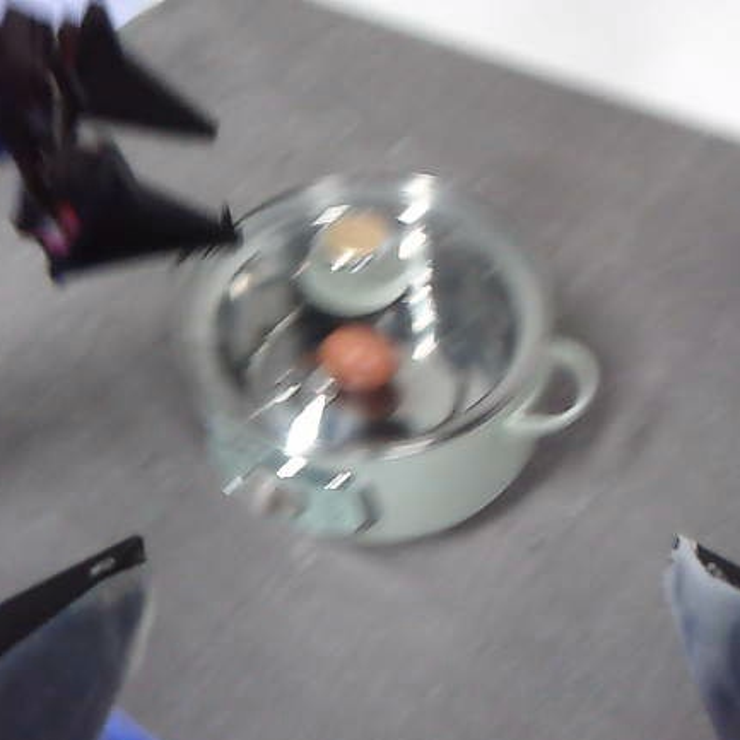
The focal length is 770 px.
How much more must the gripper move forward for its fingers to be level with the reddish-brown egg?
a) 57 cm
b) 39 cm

b)

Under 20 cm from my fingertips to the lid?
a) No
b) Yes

a)

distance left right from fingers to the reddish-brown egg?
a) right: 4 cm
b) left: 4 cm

b)

